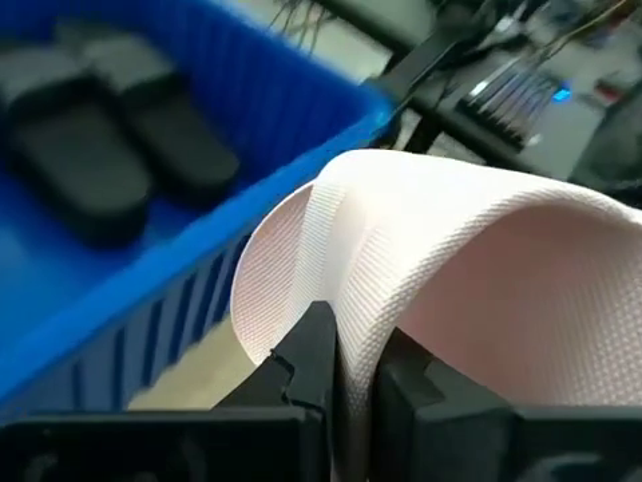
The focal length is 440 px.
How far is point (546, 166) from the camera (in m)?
0.88
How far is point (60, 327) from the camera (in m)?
0.22
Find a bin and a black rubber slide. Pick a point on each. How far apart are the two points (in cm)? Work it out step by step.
Bin: pixel (72, 335), depth ≈ 21.6 cm
Black rubber slide: pixel (58, 138), depth ≈ 44.3 cm
Difference in the image plane ≈ 20.5 cm
Depth difference = 44.3 − 21.6 = 22.7 cm
Total distance = √(difference in the image plane² + depth difference²) = √(20.5² + 22.7²) = 30.6 cm
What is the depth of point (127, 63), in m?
0.50
